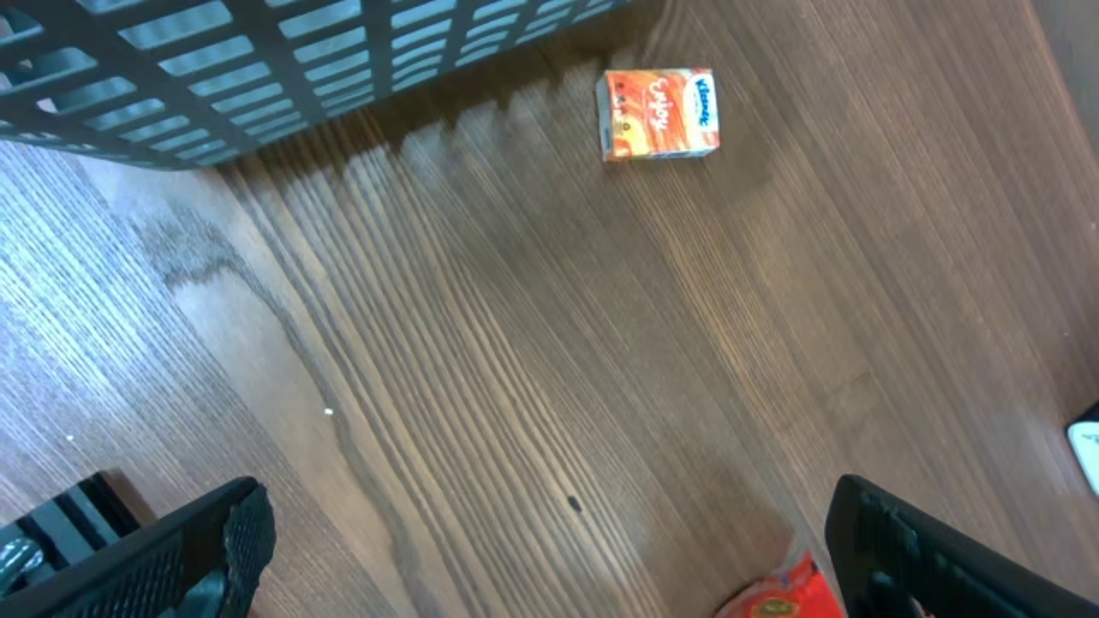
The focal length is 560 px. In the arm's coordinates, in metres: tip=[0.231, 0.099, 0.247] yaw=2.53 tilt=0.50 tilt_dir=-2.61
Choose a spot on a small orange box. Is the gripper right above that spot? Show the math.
Small orange box: at (658, 103)
Where the gripper would land: (456, 363)
Gap right in the picture ≈ 0.120 m
Gap up in the picture ≈ 0.163 m
Picture right, in the arm's axes = (cos(yaw), sin(yaw)) = (cos(2.53), sin(2.53)) = (-0.819, 0.574)
Picture up, in the arm's axes = (-sin(yaw), cos(yaw)) = (-0.574, -0.819)
Move = gap right * picture right + gap up * picture up = 0.120 * (-0.819, 0.574) + 0.163 * (-0.574, -0.819) = (-0.192, -0.065) m
Target = tip + move = (0.231, 0.099) + (-0.192, -0.065) = (0.039, 0.034) m
Distance to move = sqrt((-0.192)^2 + (-0.065)^2) = 0.203 m
Lined up (within 0.02 m)? 0.203 >= 0.02, so no
